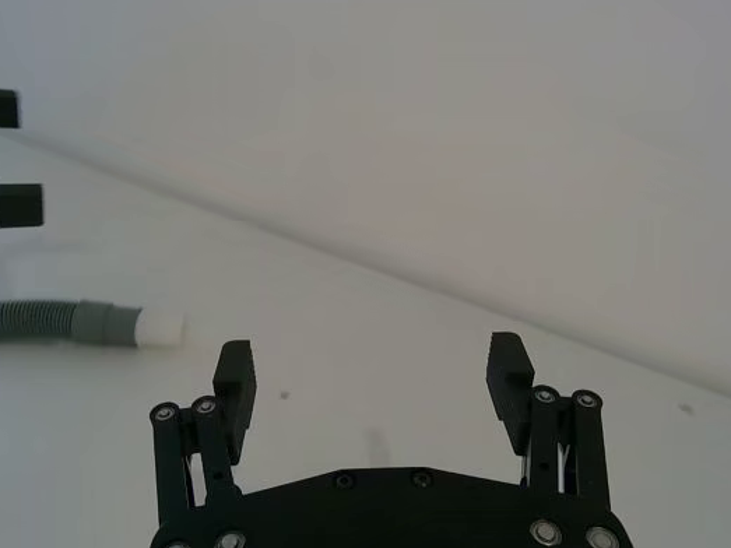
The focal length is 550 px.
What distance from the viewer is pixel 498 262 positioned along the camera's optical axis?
0.397 metres

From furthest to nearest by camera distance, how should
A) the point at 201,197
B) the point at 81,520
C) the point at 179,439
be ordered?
1. the point at 201,197
2. the point at 81,520
3. the point at 179,439

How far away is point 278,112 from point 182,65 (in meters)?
0.093

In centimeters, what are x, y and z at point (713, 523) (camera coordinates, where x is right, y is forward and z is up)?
(18.3, 28.8, -13.2)

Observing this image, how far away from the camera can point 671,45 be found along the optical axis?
289 mm

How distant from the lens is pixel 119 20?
0.440m

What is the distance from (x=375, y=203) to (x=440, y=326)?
0.350 feet

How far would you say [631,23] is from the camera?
292 millimetres

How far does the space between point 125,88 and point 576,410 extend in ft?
1.506

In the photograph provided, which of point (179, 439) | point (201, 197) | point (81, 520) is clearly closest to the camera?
point (179, 439)

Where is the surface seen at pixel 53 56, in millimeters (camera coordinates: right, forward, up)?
(-276, 479, 192)

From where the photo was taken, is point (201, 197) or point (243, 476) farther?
point (201, 197)

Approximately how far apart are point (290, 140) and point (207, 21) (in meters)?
0.104

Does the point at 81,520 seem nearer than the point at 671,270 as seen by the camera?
Yes

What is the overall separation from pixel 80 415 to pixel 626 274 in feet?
1.107

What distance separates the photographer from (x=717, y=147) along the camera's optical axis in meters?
0.302

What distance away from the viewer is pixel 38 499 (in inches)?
9.52

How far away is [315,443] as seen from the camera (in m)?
0.290

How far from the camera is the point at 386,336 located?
36.6 centimetres

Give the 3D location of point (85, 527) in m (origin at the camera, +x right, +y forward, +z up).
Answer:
(-0.124, 0.236, -0.113)

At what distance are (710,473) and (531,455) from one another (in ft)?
0.804

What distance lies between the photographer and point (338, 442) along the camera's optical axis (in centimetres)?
29.3
